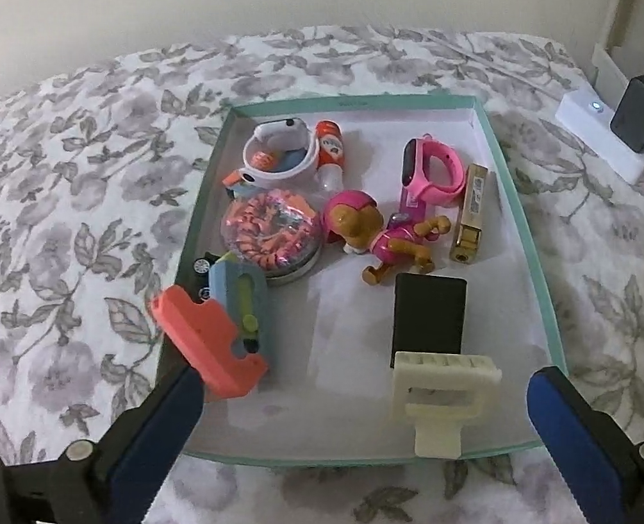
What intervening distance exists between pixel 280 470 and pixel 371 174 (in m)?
0.231

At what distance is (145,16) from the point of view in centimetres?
50.1

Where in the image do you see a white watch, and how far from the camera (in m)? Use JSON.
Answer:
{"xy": [279, 150], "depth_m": 0.305}

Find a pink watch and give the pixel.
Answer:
(432, 172)

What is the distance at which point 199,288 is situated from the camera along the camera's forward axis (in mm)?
237

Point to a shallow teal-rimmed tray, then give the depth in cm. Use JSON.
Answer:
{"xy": [523, 236], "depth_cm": 24.2}

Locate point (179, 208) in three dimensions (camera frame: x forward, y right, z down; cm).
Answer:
(32.3, -12.3, -4.5)

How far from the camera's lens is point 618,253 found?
0.251m

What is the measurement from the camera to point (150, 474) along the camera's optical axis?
75 mm

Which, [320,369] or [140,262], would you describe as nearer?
[320,369]

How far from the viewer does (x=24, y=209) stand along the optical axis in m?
0.361

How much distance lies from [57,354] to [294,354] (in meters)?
0.197

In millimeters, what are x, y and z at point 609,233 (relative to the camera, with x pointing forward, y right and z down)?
(262, 236, -23)

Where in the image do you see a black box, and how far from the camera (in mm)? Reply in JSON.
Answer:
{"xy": [429, 320], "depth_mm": 213}

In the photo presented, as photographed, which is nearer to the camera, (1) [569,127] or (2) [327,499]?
(2) [327,499]

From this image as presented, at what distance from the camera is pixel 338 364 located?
23.4cm

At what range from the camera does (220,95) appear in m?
0.413

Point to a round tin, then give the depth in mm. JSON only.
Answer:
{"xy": [272, 230], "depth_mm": 267}

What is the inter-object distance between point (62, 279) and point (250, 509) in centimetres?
25.0

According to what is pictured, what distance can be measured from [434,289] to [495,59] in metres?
0.370

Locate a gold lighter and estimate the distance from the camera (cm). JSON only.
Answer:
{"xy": [471, 217], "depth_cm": 25.6}

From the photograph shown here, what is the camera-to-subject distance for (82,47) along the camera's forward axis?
54.3 centimetres

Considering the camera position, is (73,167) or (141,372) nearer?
(141,372)
